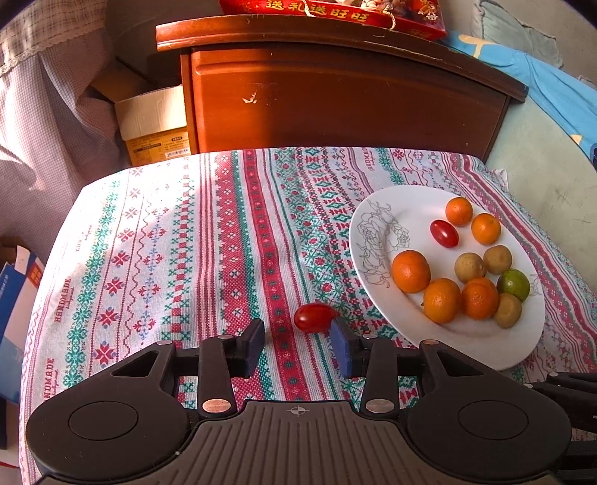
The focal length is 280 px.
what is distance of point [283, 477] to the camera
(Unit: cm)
4 centimetres
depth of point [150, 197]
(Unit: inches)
10 inches
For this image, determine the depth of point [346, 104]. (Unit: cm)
28 centimetres
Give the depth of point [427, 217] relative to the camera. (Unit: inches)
10 inches
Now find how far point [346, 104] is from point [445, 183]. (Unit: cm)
16 centimetres
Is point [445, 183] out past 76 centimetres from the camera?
no
